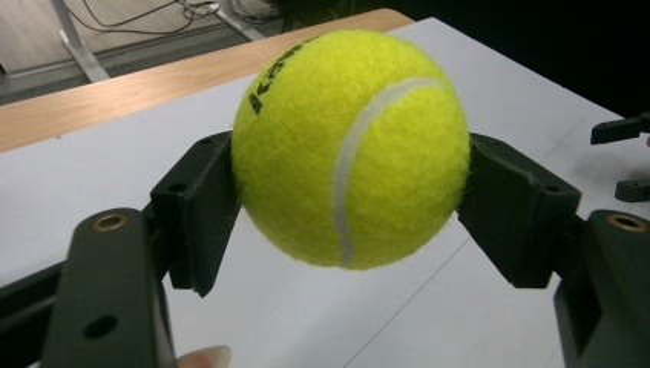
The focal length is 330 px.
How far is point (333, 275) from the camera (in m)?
0.25
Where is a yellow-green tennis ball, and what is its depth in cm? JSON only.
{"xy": [350, 137], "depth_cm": 7.7}
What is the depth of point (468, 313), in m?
0.24
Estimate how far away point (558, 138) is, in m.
0.42
